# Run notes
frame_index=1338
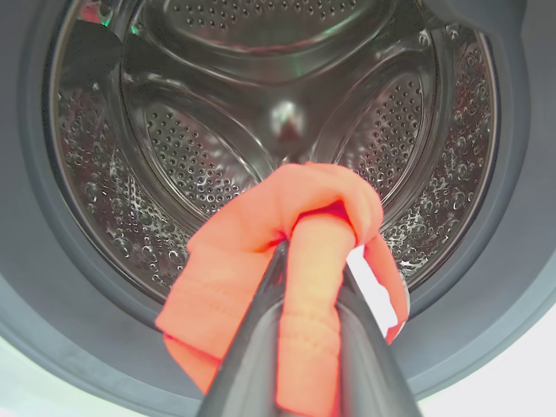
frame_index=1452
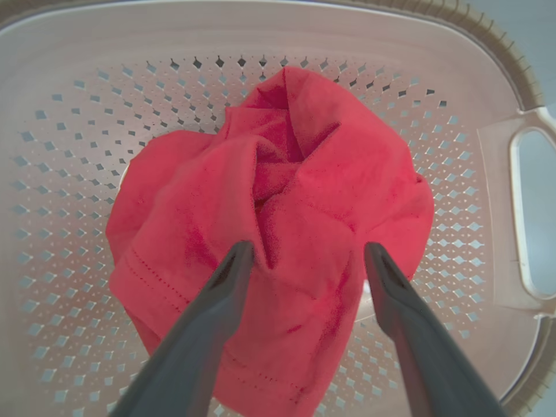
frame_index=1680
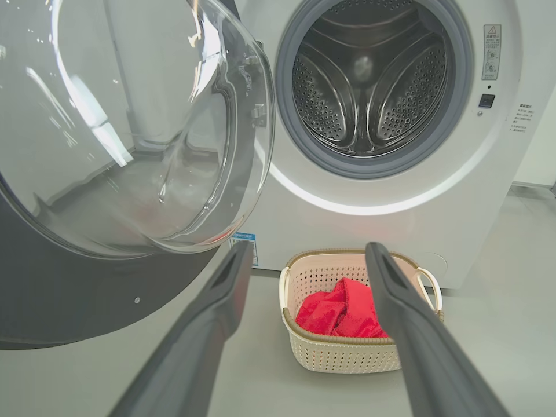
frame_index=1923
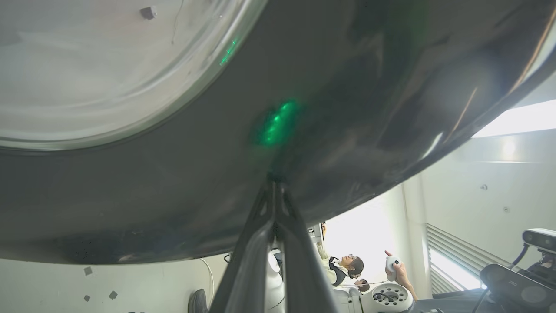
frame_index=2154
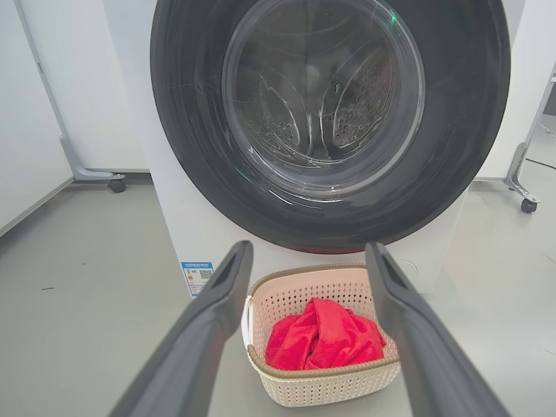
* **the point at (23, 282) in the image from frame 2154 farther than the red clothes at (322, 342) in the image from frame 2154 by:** 0.323 m
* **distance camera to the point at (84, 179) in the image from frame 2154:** 1.237 m
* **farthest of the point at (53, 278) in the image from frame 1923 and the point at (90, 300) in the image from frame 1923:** the point at (90, 300) in the image from frame 1923
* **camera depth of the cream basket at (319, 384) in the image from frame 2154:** 0.369 m
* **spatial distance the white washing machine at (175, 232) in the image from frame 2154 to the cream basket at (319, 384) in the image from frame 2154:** 0.362 m
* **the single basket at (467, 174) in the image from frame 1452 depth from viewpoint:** 0.142 m
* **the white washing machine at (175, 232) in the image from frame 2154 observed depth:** 0.564 m
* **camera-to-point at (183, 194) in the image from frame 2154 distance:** 0.518 m
